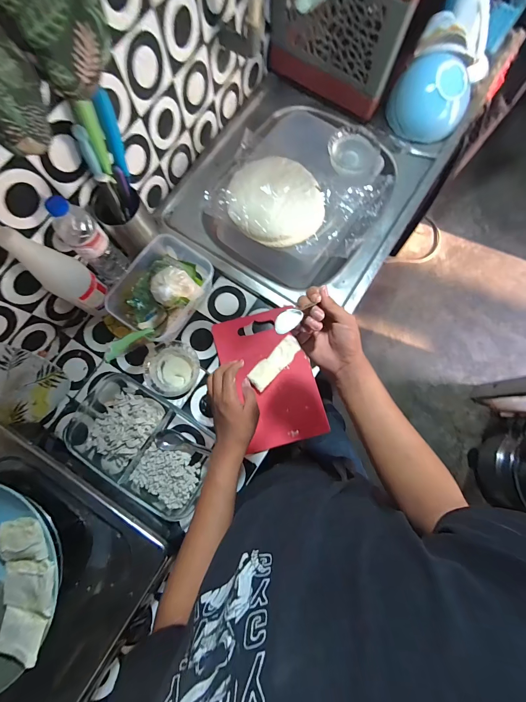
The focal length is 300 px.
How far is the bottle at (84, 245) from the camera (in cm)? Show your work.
Edges: (46, 199), (122, 275)
Real size ≈ 20.1 cm
Size in the image = √((122 - 46)² + (275 - 199)²) = 107 px
Depth = focal length × real size / size in the image = 300 × 20.1 / 107 = 56.4 cm
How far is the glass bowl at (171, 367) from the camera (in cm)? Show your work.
Edges: (173, 342), (173, 399)
Real size ≈ 11.8 cm
Size in the image = 399 - 342 = 57 px
Depth = focal length × real size / size in the image = 300 × 11.8 / 57 = 62.1 cm
